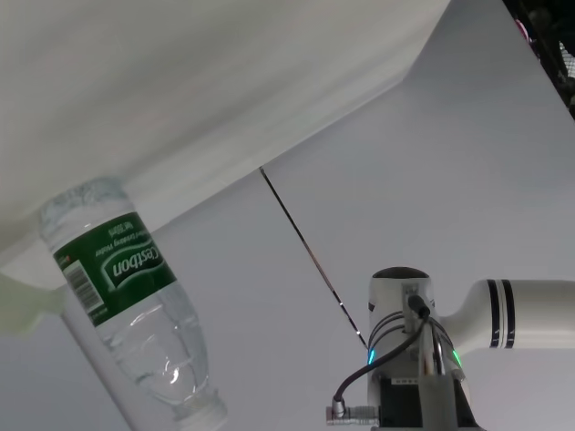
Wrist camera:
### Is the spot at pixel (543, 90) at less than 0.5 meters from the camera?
No

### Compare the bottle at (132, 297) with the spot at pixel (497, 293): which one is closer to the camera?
The bottle at (132, 297)

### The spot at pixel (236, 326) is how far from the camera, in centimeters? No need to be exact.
81 centimeters

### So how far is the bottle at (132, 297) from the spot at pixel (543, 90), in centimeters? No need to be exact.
62 centimeters

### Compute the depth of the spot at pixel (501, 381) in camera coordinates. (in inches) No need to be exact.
31 inches

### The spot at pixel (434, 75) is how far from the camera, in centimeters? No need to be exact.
75 centimeters

